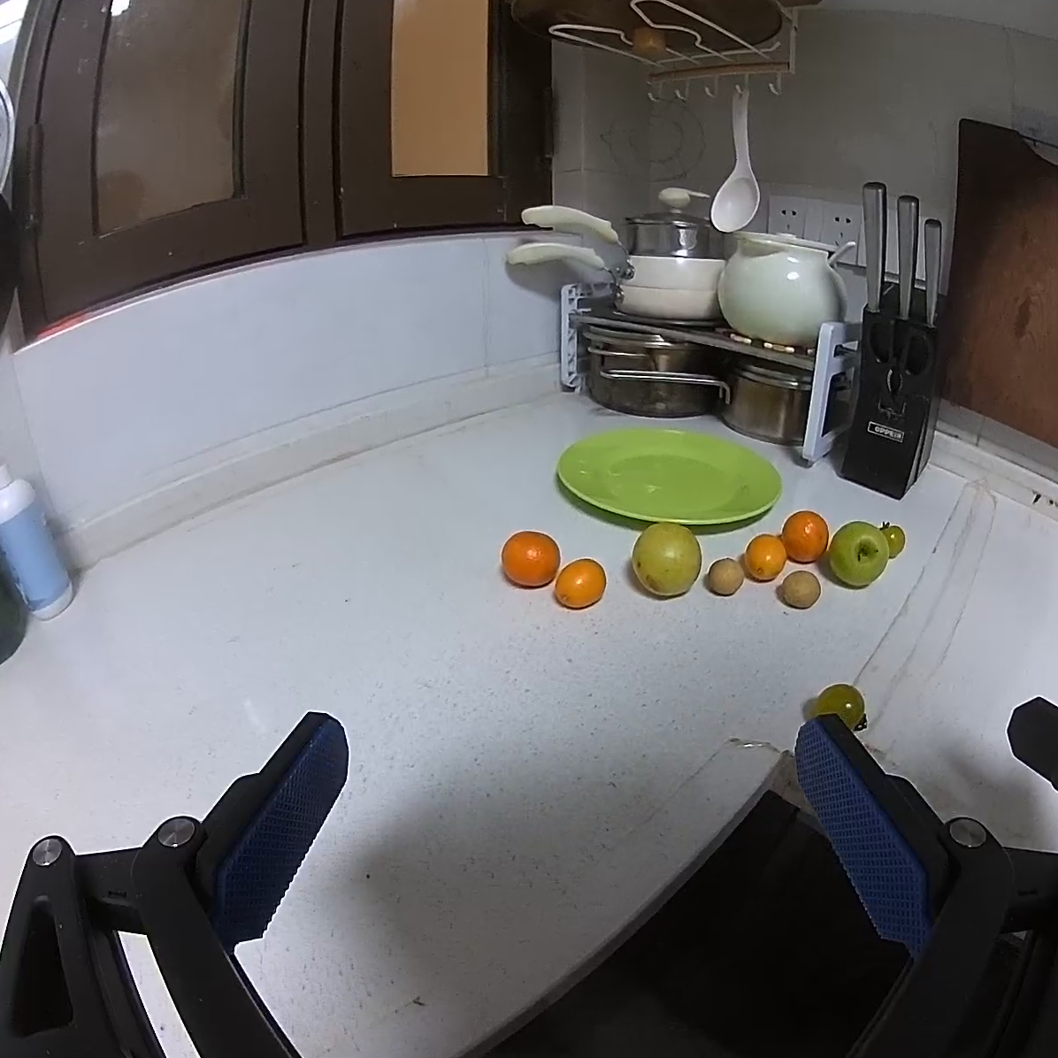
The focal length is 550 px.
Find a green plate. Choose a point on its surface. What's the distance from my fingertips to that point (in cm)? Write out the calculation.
Where the fingertips would meet: pixel (571, 704), depth ≈ 13.1 cm
Green plate: pixel (648, 475), depth ≈ 55.1 cm
Ahead = object depth - fingertip depth = 55.1 - 13.1 = 42.0 cm
Right of the fingertips ≈ 7.9 cm
Down from the fingertips ≈ -12.3 cm
Distance = sqrt(ahead^2 + right^2 + down^2) = sqrt(42.0^2 + 7.9^2 + (-12.3)^2) = 44.5 cm
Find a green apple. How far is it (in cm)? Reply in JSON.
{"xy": [860, 550], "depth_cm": 38.0}
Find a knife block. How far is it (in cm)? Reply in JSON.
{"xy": [899, 355], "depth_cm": 45.5}
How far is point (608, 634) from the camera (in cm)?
35.4
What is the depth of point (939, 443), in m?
0.61
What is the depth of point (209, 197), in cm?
41.7
